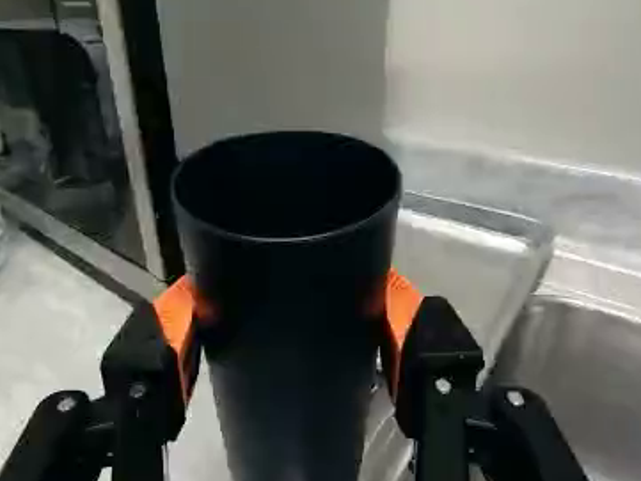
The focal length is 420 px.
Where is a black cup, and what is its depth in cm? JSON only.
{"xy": [283, 212], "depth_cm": 19.6}
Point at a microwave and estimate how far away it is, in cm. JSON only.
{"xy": [125, 43], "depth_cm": 27.4}
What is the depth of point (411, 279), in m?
0.459
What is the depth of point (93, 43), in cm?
29.2
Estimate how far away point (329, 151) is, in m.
0.181
